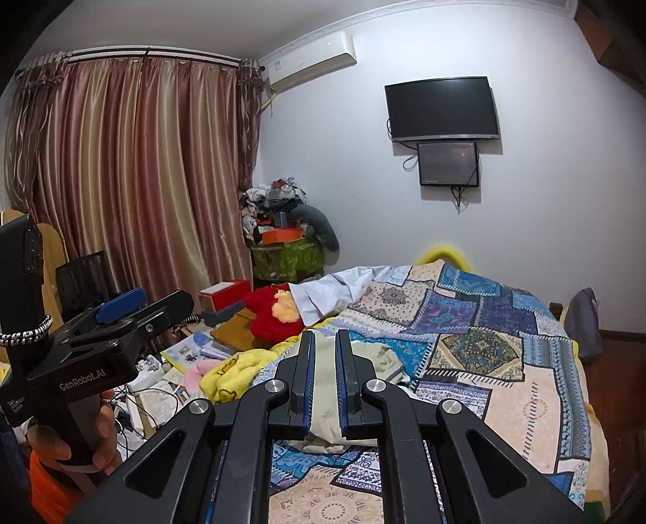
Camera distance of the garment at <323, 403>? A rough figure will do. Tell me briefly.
The z-distance from the camera to the garment at <323, 403> is 41 cm.
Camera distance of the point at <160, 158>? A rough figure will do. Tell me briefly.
The z-distance from the camera to the point at <160, 158> is 143 cm.
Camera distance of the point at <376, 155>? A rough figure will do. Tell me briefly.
The z-distance from the camera to the point at <376, 155> is 167 cm.
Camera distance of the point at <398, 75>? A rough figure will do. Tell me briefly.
The z-distance from the camera to the point at <398, 75> is 134 cm.
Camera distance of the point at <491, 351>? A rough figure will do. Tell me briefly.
The z-distance from the camera to the point at <491, 351> is 49 cm.
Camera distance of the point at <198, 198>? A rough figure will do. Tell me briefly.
The z-distance from the camera to the point at <198, 198> is 179 cm.
